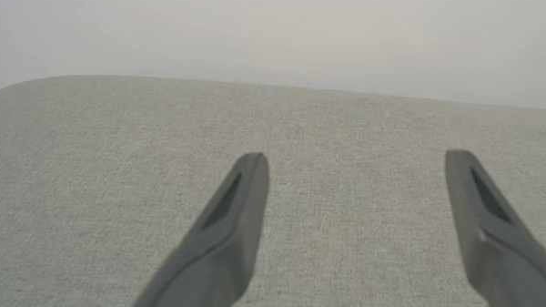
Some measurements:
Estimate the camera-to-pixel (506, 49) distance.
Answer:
0.647 meters
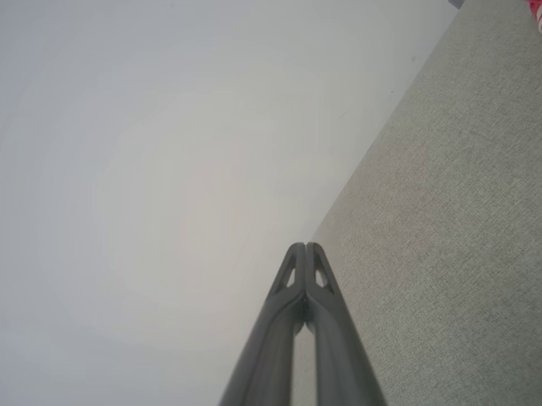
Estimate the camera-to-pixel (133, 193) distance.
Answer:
0.595 meters
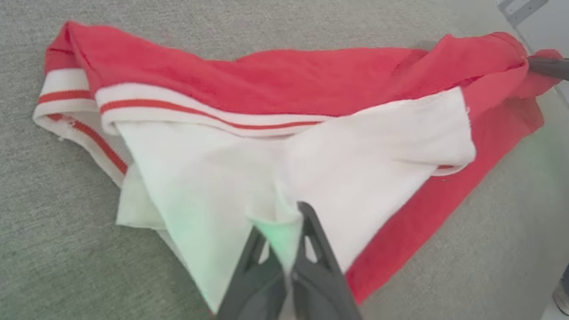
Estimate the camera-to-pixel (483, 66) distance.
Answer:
0.327 meters
